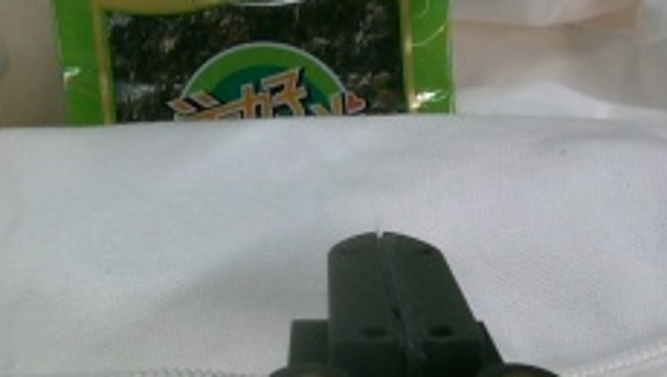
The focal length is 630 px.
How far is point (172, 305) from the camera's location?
10.7 centimetres

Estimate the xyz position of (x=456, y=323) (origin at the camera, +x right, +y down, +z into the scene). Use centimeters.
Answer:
(1.6, 1.7, 7.9)

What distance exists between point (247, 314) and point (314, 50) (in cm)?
9.9

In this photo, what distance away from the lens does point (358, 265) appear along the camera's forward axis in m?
0.095

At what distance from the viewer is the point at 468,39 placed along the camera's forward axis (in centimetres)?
25.2

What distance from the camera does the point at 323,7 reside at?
0.609 ft

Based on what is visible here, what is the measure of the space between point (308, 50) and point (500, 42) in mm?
104

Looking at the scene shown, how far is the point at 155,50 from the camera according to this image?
0.577 ft

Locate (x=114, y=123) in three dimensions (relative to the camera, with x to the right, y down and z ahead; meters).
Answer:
(-0.059, -0.017, 0.171)

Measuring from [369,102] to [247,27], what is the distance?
0.040 meters

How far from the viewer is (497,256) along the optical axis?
0.116m

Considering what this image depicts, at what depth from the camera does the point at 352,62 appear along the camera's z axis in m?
0.186

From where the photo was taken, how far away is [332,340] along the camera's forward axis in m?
0.077

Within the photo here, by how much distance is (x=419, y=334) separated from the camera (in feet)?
0.255

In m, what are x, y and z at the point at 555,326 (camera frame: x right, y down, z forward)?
(0.039, 0.024, 0.109)
